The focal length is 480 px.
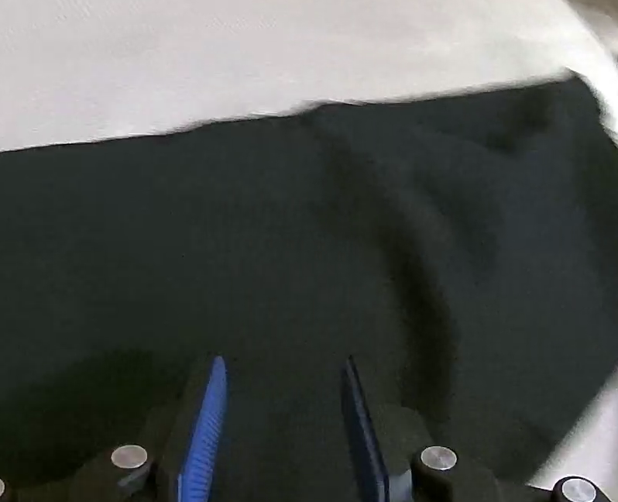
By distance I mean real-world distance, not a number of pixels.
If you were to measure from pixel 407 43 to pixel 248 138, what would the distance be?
0.15 m

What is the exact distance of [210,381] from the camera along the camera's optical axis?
0.343 feet

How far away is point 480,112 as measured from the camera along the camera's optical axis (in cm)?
28.6

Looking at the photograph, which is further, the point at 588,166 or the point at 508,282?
the point at 588,166

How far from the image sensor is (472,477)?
0.238 ft

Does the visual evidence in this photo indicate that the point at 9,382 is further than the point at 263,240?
No

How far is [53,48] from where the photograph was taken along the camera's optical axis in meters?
0.19

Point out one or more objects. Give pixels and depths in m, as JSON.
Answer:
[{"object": "beige bed cover", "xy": [122, 12], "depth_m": 0.215}]

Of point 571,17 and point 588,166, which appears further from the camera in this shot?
point 571,17

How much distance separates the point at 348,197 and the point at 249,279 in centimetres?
6.3

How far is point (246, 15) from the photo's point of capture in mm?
245

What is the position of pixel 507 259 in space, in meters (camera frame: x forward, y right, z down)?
(0.245, 0.109, 0.005)

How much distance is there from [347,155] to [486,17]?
0.24 metres

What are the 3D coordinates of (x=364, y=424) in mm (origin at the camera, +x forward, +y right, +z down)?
(90, 11, 34)

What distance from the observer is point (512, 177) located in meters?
0.27

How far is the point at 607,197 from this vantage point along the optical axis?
313 millimetres

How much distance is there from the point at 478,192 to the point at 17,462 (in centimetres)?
25.3

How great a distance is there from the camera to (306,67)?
0.24 meters
